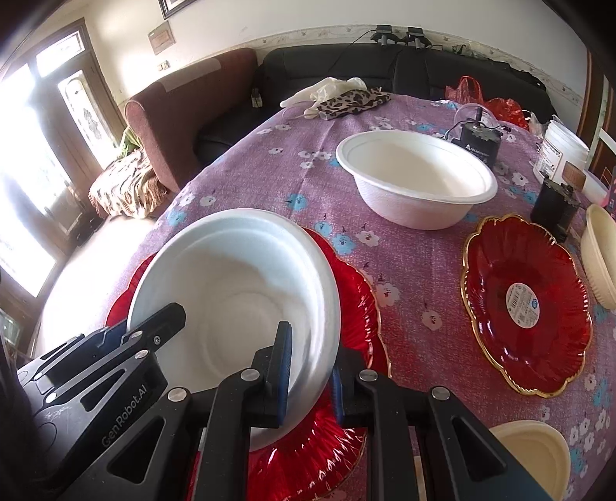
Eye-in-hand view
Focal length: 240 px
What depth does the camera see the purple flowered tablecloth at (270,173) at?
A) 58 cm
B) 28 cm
B) 28 cm
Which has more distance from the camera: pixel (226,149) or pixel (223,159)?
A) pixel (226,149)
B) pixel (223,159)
A) pixel (226,149)
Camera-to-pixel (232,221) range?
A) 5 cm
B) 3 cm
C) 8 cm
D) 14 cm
D) 14 cm
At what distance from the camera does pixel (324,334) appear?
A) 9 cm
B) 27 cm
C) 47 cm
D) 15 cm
A) 9 cm
